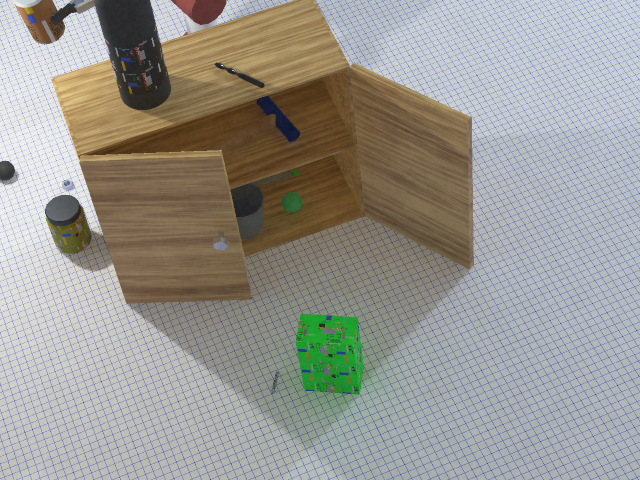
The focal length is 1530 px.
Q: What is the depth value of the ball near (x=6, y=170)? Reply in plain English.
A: That's 306 centimetres.
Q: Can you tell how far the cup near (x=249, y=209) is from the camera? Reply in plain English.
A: Its depth is about 297 centimetres.
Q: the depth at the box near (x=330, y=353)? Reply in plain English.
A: I'd estimate 262 centimetres.
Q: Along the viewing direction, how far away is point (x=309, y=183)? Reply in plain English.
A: Estimated at 301 centimetres.
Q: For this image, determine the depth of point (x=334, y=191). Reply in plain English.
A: Somewhere near 299 centimetres.
